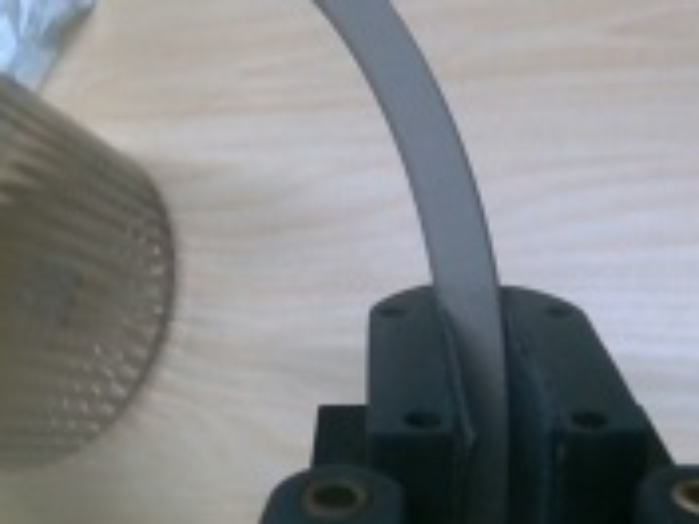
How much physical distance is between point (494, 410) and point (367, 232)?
10.97 inches

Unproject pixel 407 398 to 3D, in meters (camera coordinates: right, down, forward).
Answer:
(0.005, 0.013, 0.079)

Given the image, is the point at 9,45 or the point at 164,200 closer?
the point at 164,200

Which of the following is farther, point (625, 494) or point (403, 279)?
point (403, 279)

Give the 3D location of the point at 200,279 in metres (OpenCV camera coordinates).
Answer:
(-0.068, 0.009, 0.405)

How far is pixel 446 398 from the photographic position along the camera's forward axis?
0.259 ft

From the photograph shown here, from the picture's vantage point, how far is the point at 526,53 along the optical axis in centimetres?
35.9

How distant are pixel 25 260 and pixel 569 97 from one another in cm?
22.3

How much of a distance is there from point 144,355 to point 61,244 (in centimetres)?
7.3

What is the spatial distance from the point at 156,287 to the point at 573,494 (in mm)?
349

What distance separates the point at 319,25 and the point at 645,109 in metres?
0.162

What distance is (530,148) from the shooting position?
0.346 meters

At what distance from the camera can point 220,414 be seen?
37.9 centimetres

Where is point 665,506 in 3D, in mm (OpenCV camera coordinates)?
(25, 19, 66)

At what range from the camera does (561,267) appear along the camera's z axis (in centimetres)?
32.5

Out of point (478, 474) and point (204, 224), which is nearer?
point (478, 474)

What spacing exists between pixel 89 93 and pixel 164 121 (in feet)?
0.194

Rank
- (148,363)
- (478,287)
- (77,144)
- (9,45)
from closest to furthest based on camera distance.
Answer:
(478,287) → (77,144) → (148,363) → (9,45)

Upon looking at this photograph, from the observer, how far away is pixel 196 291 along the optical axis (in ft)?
1.325

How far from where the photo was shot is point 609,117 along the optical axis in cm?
33.4

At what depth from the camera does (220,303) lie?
1.298ft

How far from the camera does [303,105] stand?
1.330 feet

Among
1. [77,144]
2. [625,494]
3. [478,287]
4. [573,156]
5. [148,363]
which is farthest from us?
[148,363]
